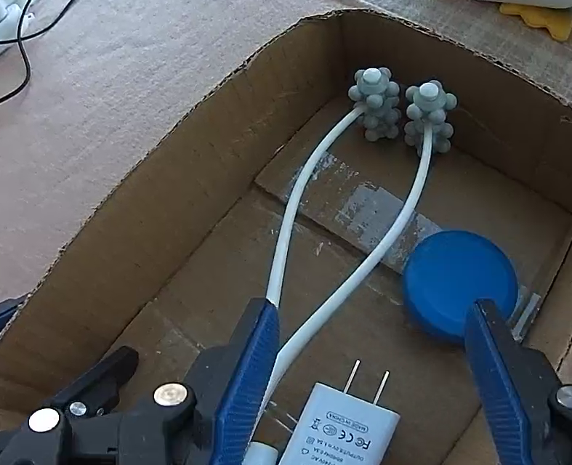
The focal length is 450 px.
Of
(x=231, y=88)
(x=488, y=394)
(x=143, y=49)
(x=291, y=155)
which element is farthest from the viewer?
(x=143, y=49)

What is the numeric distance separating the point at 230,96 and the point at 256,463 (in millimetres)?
157

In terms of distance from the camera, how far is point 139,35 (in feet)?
1.063

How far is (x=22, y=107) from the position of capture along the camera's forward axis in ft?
1.052

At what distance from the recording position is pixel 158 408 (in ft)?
0.261

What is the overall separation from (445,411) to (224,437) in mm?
127

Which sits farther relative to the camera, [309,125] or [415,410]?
[309,125]

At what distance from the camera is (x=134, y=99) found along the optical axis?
291 millimetres

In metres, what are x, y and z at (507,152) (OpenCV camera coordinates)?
(0.107, -0.038, 0.196)

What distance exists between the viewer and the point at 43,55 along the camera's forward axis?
347 mm

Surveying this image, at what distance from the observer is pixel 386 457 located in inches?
6.63

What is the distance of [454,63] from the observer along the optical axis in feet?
0.597

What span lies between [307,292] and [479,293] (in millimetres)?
77

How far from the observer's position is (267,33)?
0.294 m

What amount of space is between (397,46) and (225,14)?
170 millimetres

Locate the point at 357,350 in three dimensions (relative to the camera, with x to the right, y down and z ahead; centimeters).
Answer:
(3.0, 5.2, 19.0)

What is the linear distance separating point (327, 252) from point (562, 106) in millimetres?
125

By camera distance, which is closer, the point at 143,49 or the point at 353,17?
the point at 353,17

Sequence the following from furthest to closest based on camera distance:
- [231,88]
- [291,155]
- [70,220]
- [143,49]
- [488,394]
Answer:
[143,49] > [70,220] > [291,155] > [231,88] > [488,394]

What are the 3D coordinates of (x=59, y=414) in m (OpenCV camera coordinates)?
(-0.047, 0.037, 0.077)

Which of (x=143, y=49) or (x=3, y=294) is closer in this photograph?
(x=3, y=294)

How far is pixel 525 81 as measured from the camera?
16.0cm

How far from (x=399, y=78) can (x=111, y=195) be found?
14.9 cm
